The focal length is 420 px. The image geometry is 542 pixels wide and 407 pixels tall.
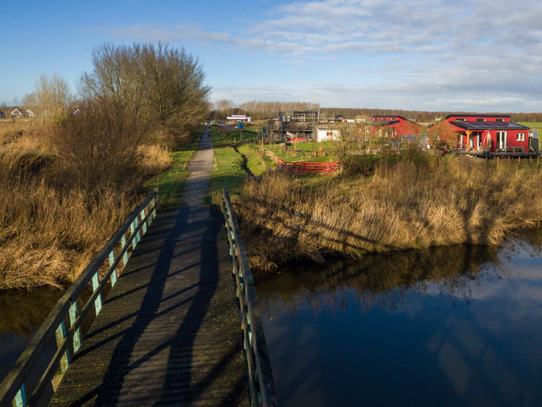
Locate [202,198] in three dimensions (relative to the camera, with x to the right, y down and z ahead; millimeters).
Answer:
(-2383, -187, 14945)

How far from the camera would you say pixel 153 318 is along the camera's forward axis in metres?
5.81

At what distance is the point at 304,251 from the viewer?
12041 millimetres

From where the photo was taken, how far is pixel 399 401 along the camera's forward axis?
6664 mm

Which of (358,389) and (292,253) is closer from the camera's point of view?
(358,389)

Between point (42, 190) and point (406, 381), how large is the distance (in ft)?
34.0

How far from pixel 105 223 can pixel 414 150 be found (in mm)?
15014

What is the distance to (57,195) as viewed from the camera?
12.4m

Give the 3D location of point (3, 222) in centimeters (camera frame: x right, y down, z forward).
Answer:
(-655, 46, 1076)

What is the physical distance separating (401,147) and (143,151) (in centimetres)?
1344

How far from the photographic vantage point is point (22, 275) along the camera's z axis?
10002 mm

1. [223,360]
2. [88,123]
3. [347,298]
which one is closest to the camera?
[223,360]

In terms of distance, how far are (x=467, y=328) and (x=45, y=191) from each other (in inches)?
455

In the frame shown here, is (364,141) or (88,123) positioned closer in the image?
(88,123)

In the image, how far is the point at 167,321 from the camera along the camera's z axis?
18.7 feet

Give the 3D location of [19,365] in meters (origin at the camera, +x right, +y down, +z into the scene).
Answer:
(-2.09, 1.35, 3.64)

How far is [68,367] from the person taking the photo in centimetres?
480

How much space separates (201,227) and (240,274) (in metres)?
4.82

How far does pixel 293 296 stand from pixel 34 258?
6183mm

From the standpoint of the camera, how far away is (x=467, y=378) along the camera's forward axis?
23.2 feet

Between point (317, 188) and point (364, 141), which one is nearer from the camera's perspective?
point (317, 188)

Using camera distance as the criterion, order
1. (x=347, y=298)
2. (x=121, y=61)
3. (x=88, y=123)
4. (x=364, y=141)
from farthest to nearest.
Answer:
(x=121, y=61), (x=364, y=141), (x=88, y=123), (x=347, y=298)

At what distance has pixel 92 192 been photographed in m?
13.2
